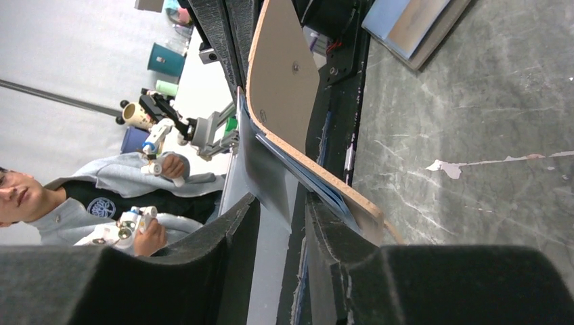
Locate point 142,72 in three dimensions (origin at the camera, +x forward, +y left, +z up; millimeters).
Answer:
(2556, 1312, 779)

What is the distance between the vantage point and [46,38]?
2.273m

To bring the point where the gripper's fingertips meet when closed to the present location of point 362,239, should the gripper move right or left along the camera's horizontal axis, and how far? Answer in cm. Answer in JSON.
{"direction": "right", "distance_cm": 2.6}

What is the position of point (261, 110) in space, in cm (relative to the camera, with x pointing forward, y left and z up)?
(14.6, 1.5, 2.5)

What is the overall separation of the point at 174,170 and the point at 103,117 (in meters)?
1.814

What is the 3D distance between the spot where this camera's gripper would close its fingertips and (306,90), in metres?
0.083

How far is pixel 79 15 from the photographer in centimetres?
236.0

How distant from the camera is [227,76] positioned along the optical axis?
0.165m

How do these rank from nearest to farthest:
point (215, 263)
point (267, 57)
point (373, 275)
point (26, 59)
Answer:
point (373, 275) → point (215, 263) → point (267, 57) → point (26, 59)

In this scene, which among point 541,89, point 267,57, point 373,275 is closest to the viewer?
point 373,275

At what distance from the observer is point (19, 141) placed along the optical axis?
2.205 m

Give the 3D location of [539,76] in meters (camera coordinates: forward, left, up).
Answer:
(0.202, -0.172, 0.059)

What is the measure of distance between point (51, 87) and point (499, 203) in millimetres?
2975

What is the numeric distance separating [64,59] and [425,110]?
2.918 m

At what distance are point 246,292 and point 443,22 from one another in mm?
295

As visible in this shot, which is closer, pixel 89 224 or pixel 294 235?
pixel 294 235

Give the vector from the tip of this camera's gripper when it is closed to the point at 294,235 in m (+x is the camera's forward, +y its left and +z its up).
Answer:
(0.283, -0.008, -0.091)

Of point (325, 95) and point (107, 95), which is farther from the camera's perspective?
point (107, 95)

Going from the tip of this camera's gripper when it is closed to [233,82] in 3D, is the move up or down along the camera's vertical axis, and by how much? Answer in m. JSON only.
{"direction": "up", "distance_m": 0.062}

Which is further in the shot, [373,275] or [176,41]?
[176,41]

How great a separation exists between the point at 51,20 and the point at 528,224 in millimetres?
3146

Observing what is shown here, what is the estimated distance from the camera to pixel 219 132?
1062mm

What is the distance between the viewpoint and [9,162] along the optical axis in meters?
2.183

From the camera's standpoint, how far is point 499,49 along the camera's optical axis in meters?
0.232

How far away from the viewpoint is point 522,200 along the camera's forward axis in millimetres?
192

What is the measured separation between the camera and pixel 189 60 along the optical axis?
101.70 inches

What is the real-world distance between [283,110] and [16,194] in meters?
1.080
